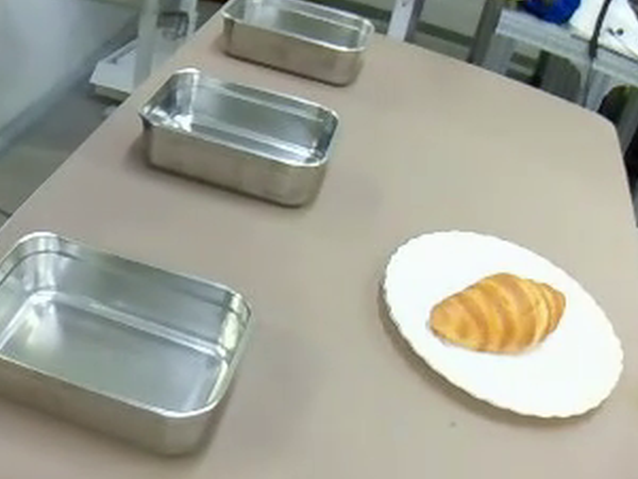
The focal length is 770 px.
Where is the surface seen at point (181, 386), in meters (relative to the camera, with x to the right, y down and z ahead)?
(-0.096, 0.103, 0.529)

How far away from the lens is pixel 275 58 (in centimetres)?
95.3

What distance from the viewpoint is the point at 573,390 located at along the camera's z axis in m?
0.612

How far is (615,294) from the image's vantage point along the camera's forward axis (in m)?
0.758

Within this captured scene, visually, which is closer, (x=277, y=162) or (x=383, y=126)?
(x=277, y=162)

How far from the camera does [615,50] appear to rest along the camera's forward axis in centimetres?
189.5

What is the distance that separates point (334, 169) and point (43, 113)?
6.258 ft

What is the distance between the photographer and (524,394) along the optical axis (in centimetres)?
59.3

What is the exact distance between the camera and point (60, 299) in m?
0.560

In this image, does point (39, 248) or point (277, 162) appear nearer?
point (39, 248)

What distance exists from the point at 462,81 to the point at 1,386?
0.799 m

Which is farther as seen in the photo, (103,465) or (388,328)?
(388,328)

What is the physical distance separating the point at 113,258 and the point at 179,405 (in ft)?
0.386

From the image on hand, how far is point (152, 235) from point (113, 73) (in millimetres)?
2138

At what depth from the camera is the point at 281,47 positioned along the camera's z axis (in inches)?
36.92

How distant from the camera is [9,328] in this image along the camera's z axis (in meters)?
0.522

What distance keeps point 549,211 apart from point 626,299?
0.141m

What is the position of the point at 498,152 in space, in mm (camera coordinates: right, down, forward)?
(221, -110, 931)

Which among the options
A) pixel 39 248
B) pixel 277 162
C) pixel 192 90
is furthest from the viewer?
pixel 192 90

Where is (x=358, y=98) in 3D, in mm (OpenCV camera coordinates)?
(51, -175, 953)

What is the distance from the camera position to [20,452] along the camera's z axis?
451mm

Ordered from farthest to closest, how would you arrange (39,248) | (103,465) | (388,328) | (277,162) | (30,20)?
(30,20)
(277,162)
(388,328)
(39,248)
(103,465)

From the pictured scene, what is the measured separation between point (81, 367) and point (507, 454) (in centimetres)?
32.0
